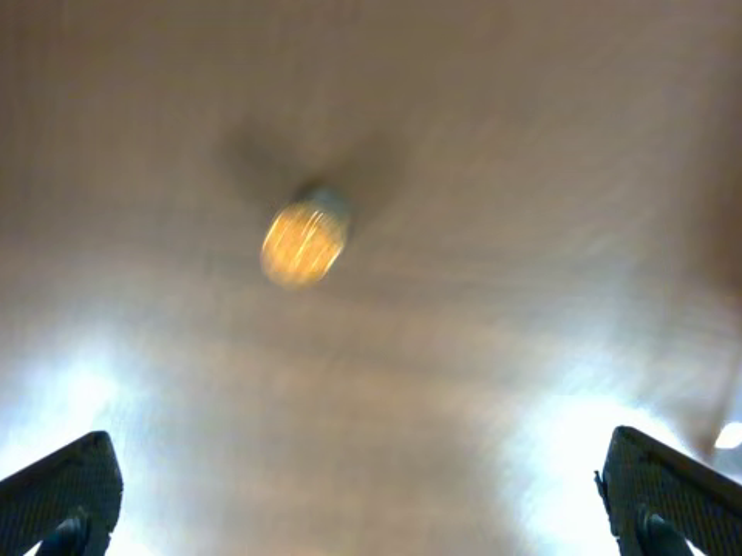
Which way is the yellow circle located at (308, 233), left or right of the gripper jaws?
Left, I think.
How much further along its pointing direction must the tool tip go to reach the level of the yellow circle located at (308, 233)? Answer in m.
0.178 m forward.
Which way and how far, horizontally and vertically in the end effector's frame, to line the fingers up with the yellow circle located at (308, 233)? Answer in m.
It's 0.031 m left and 0.023 m down.
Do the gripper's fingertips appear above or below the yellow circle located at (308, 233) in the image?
In the image, the gripper's fingertips are below the yellow circle located at (308, 233).
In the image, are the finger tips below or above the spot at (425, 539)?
In the image, the finger tips are above the spot at (425, 539).
